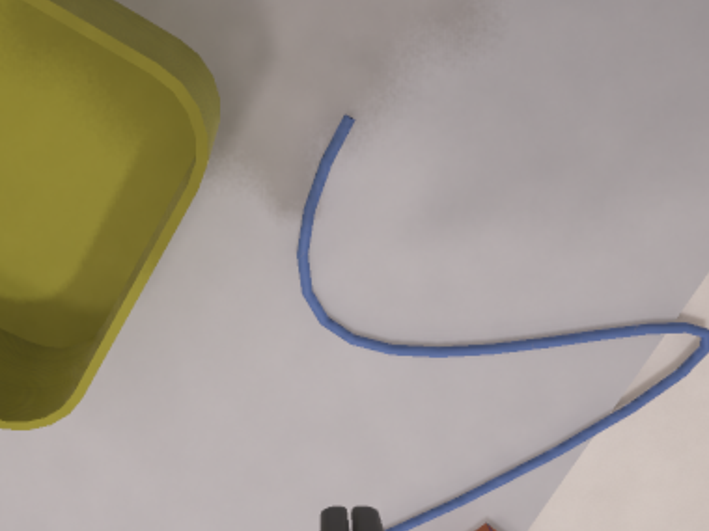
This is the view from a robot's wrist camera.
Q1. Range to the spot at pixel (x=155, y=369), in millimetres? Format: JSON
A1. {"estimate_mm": 233}

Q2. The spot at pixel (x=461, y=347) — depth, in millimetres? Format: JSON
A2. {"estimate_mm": 238}

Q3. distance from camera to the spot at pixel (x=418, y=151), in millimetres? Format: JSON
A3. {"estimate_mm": 213}

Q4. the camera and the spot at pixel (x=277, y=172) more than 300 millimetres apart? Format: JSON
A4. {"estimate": false}

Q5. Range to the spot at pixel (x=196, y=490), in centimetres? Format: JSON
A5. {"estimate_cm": 25.4}

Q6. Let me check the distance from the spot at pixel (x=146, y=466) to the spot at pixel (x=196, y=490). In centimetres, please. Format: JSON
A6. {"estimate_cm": 2.0}

